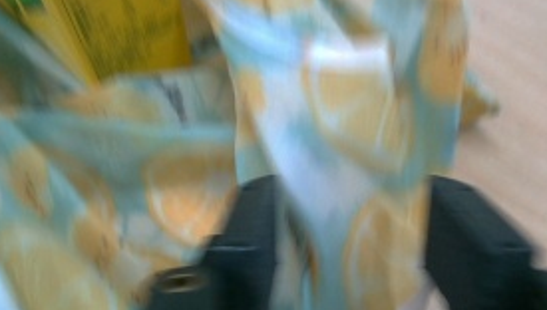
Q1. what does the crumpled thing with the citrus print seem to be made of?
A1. thin fabric, it looks like

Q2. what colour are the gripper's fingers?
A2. black

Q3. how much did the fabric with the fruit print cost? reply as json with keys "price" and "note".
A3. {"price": null, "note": "can't tell the price from a photo"}

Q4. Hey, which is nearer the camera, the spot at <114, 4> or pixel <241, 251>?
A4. pixel <241, 251>

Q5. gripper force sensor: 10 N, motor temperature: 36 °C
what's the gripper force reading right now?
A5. 10 N

